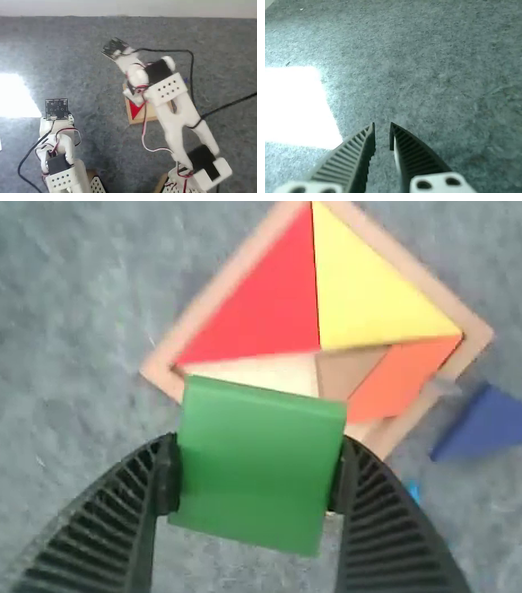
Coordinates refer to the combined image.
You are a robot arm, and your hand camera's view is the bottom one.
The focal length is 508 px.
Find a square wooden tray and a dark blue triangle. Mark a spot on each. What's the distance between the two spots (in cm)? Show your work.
Square wooden tray: at (160, 368), depth ≈ 24.9 cm
Dark blue triangle: at (491, 424), depth ≈ 26.6 cm
Offset across the image ≈ 17.2 cm
Depth offset = 26.6 − 24.9 = 1.7 cm
Total distance = √(offset across the image² + depth offset²) = √(17.2² + 1.7²) = 17.3 cm
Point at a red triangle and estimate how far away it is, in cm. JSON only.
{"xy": [261, 309], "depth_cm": 24.6}
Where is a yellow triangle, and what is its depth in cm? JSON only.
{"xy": [364, 286], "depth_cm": 24.7}
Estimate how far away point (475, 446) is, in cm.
26.7
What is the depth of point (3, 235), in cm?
23.4
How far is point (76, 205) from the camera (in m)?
0.23
